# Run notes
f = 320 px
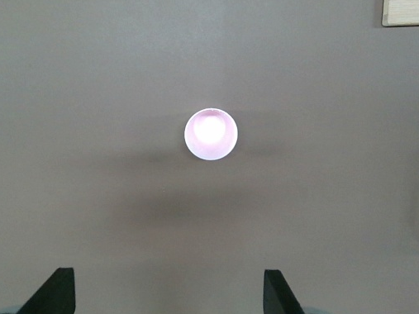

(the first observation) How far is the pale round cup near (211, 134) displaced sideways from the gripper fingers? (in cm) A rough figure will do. Right 4 centimeters.
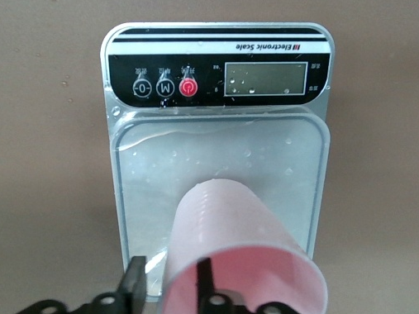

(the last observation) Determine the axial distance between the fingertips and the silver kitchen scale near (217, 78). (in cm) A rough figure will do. 5 centimeters.
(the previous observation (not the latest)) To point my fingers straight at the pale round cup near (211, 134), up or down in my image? Up.
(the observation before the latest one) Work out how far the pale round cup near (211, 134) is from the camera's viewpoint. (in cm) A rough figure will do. 52 centimeters.
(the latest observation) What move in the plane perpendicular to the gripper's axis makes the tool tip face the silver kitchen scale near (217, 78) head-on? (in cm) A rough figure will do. Right 3 centimeters, up 11 centimeters.
